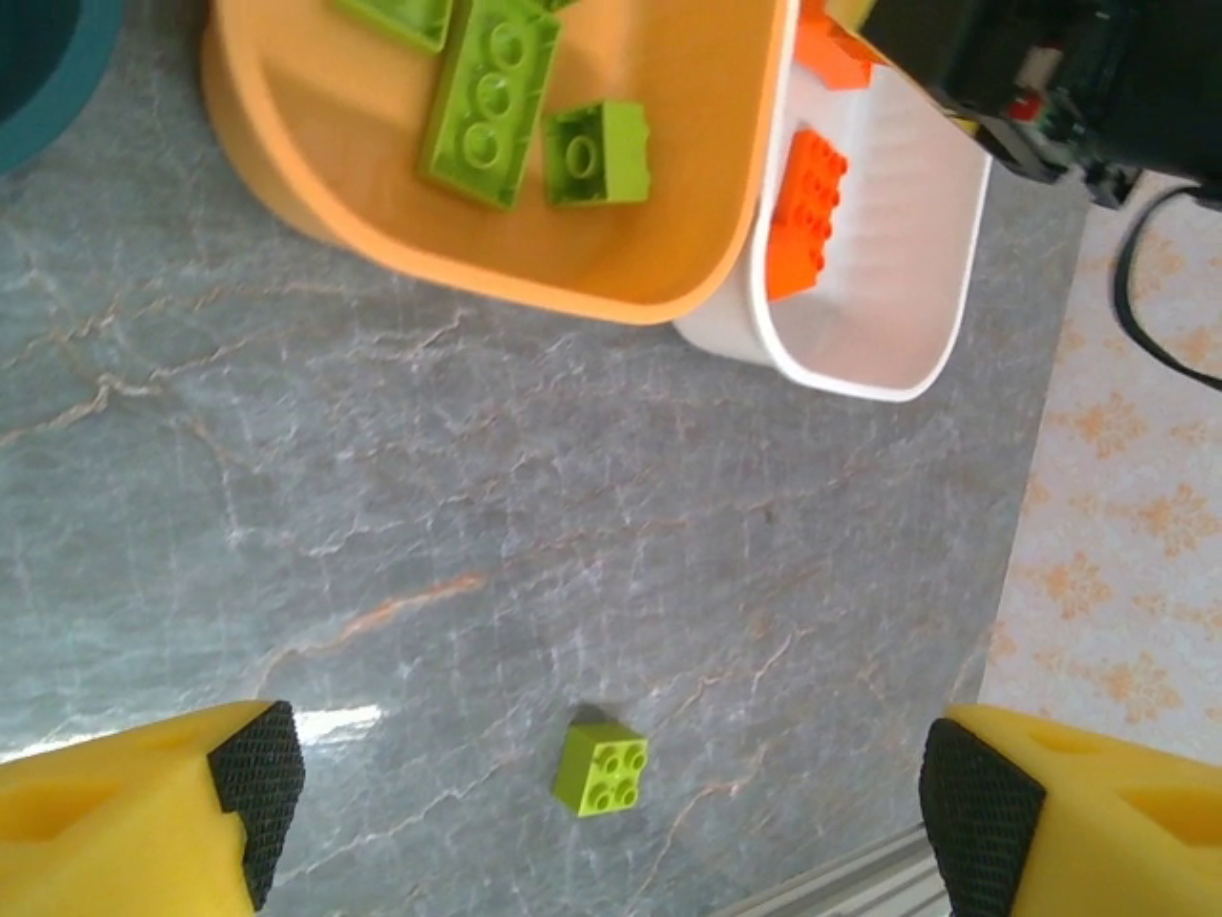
If this photo were mirrored top-to-bottom, would the orange lego seen at (808,199) appear on the right or left of the green lego seen at (604,759)?

Right.

To pan the camera from the orange lego seen at (808,199) toward the green lego seen at (604,759), which way should it not turn, right or left?

Right.

